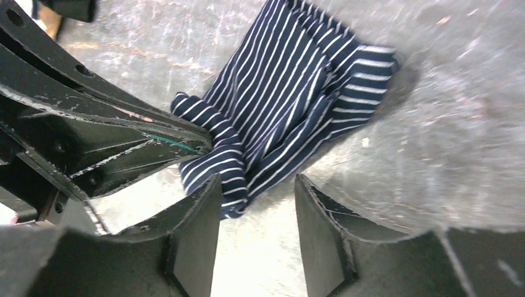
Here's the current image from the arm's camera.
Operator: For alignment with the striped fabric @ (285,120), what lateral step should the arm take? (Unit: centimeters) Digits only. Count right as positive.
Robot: +1.5
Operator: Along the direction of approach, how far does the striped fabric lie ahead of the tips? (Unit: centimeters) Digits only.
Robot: 2.8
